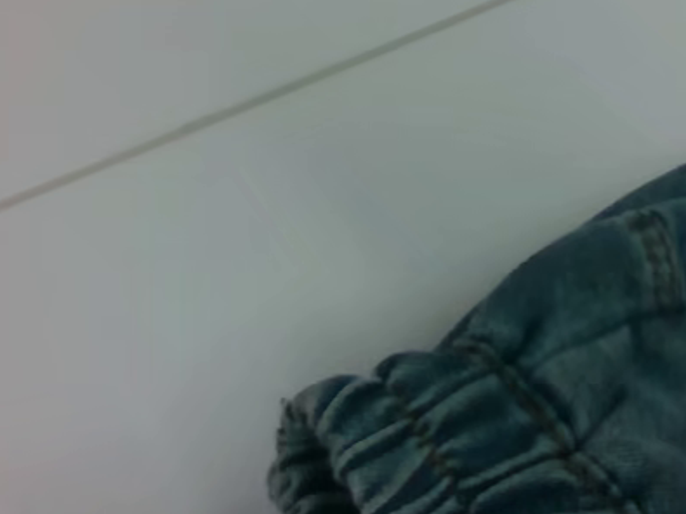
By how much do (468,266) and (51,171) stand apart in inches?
5.30

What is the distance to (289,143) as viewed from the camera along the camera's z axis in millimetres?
338

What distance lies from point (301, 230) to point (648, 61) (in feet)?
0.463

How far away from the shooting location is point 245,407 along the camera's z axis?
277 mm

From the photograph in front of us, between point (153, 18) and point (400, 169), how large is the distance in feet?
0.370

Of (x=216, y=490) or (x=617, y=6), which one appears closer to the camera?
(x=216, y=490)

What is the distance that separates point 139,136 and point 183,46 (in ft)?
0.145

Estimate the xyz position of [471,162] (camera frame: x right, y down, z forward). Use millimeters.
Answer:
(40, -30, 333)

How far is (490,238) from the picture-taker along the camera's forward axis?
12.36 inches

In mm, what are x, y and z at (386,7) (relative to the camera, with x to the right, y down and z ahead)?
(16, -90, 382)

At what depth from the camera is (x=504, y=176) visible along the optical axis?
0.330m

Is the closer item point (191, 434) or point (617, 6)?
point (191, 434)

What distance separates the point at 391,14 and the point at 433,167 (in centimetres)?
7.6

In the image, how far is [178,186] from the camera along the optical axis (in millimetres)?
328

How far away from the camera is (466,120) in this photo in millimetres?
345

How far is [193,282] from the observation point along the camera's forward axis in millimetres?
304

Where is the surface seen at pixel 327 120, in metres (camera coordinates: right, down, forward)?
(-0.005, -0.045, 0.345)

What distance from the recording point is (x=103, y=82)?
0.357 m

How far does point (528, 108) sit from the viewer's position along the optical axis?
350 mm

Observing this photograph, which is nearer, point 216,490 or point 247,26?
point 216,490

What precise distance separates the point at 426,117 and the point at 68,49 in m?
0.127
